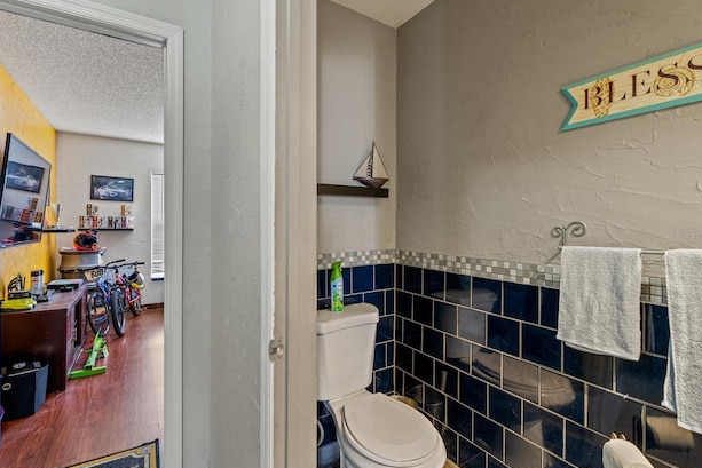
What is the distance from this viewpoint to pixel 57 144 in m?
4.25

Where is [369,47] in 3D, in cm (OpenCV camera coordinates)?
(10, -107, 192)

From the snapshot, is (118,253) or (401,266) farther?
(118,253)

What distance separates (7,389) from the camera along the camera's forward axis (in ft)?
7.06

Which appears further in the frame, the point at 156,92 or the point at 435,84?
the point at 156,92

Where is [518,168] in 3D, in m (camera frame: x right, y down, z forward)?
(0.71, -0.28, 1.42)

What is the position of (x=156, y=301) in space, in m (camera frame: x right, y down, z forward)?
(-2.94, 1.02, 4.98)

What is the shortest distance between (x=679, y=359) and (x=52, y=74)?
162 inches

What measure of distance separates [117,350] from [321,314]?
3038mm

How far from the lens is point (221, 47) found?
1.27 m

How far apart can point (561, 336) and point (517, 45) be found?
120 centimetres

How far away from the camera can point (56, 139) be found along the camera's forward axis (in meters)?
4.24

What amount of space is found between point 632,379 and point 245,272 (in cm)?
129

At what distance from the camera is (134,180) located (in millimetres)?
4763

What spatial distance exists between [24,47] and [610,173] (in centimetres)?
348

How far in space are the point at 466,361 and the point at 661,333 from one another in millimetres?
771

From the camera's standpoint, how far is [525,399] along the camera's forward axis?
4.51ft

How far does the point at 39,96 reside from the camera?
3.12m

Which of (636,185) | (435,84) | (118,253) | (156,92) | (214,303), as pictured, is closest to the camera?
(636,185)

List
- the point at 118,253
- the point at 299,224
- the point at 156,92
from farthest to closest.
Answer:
1. the point at 118,253
2. the point at 156,92
3. the point at 299,224

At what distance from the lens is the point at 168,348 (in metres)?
1.38

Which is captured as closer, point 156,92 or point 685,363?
point 685,363

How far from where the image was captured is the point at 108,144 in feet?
15.0
